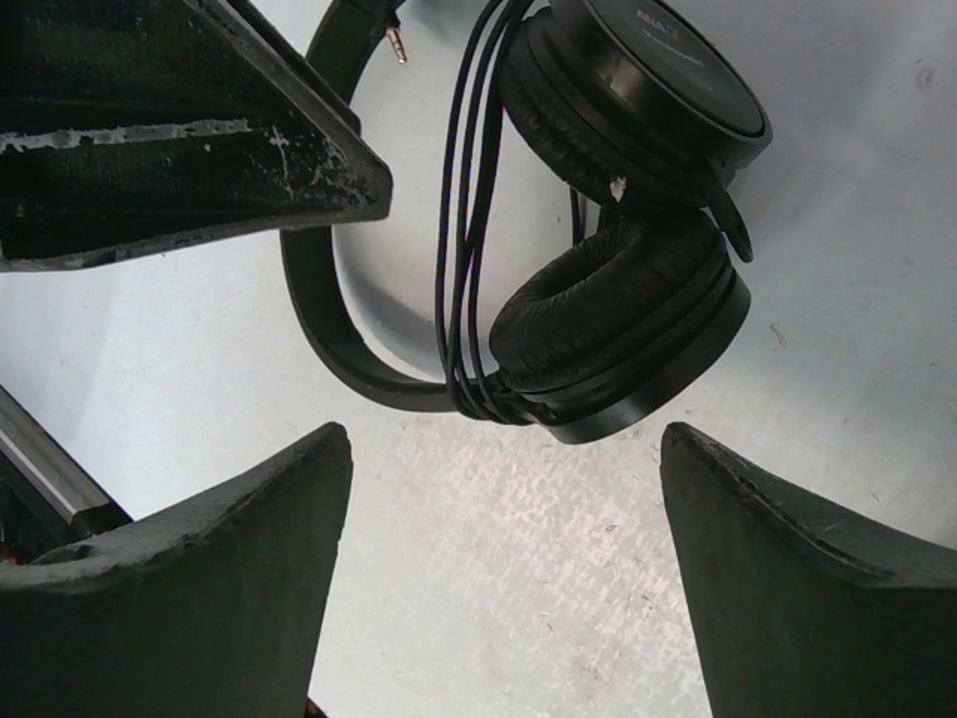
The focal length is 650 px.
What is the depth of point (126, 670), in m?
0.063
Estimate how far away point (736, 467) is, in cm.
11.0
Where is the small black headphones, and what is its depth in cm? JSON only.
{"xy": [630, 105], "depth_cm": 14.2}
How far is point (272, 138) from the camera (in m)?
0.130
